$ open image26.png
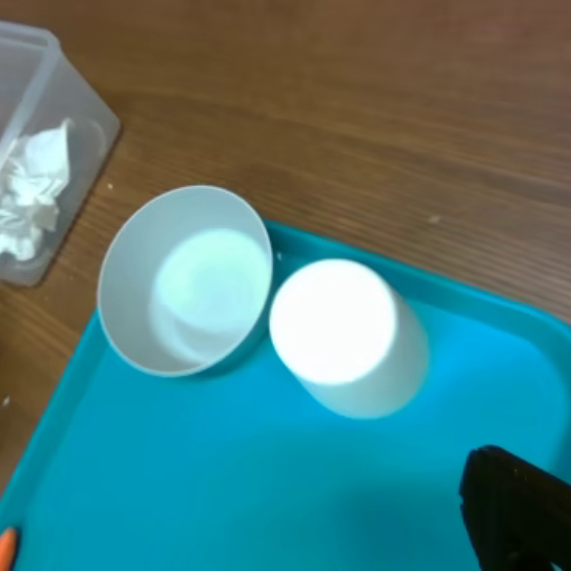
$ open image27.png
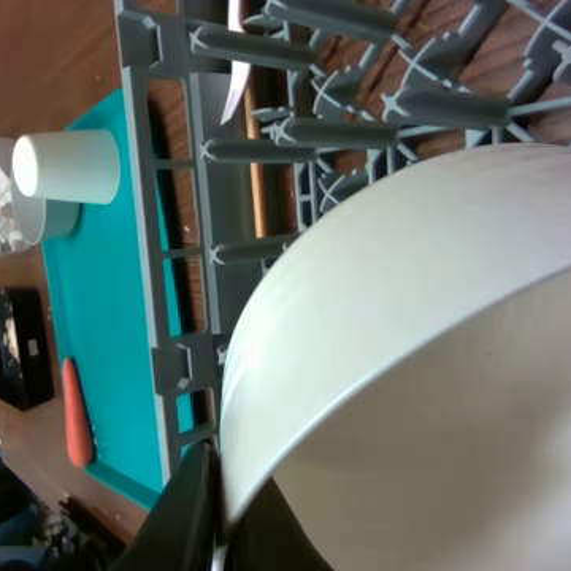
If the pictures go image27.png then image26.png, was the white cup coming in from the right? No.
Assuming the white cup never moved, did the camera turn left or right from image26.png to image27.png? Right.
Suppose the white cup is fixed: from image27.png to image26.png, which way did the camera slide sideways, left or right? Left.
